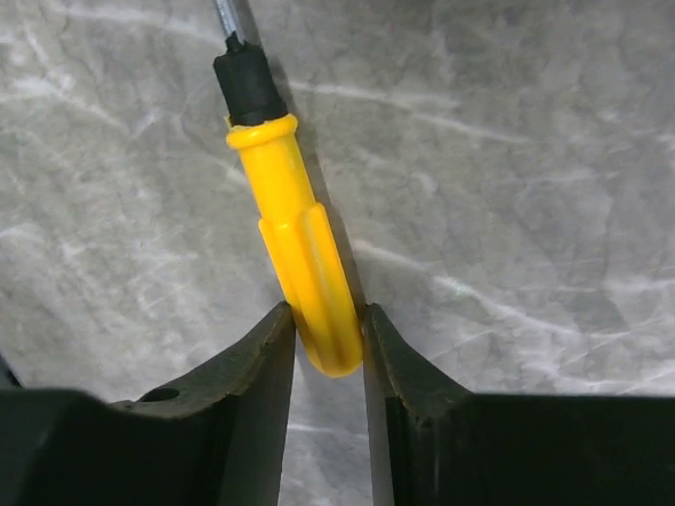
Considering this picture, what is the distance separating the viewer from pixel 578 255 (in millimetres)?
138

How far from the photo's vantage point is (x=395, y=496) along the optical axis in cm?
6.4

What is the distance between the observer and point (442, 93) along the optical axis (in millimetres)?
122

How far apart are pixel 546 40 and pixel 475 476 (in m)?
0.118

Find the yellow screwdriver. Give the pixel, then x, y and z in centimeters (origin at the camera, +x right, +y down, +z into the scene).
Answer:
(291,232), at (-1.2, -0.6, 12.4)

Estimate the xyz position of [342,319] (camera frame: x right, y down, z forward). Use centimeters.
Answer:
(0.1, 2.0, 13.7)

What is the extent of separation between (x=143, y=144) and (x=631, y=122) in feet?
0.456

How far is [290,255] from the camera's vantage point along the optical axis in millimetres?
126

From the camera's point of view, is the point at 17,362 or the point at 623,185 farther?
the point at 17,362

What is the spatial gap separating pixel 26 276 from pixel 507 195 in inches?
6.30

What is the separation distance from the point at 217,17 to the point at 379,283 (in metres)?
0.090

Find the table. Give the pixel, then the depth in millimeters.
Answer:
[519, 153], 127 millimeters

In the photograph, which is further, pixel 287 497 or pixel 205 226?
pixel 287 497

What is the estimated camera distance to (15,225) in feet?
0.479

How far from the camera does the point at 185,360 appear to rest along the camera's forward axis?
0.164 metres

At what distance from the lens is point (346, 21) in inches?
4.57

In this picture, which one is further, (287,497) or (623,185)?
(287,497)

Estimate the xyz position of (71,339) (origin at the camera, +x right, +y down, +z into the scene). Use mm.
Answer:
(-97, 32, 163)

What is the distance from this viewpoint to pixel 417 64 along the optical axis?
11.9 cm
